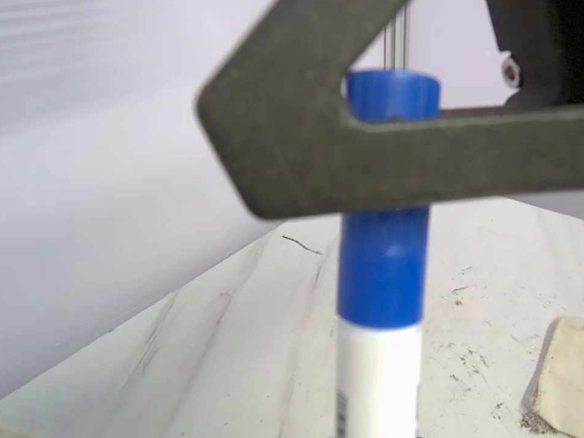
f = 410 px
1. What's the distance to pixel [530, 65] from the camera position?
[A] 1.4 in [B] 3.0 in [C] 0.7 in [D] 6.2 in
B
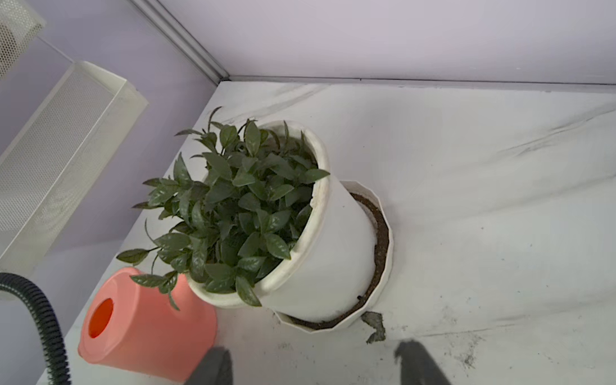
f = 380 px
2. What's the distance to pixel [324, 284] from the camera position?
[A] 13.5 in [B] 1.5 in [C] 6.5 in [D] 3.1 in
A
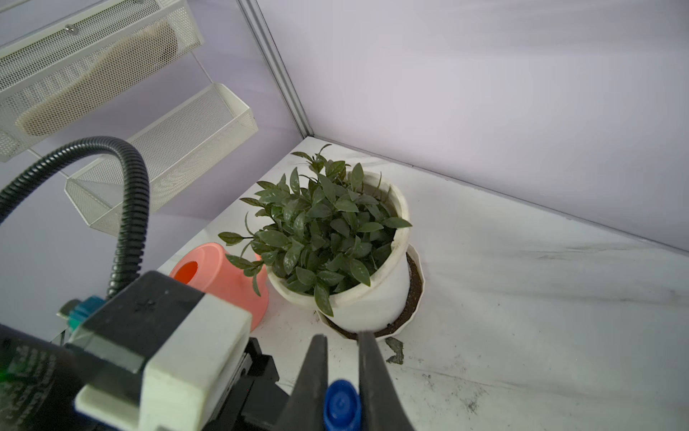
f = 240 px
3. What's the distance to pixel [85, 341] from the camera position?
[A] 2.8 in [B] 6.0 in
A
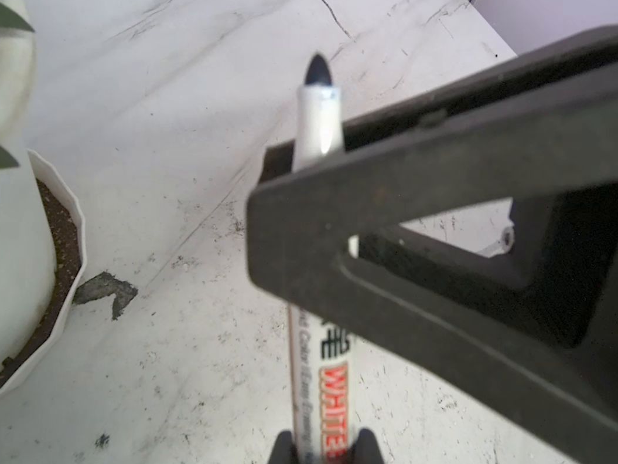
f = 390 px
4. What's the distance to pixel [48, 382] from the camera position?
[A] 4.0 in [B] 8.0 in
B
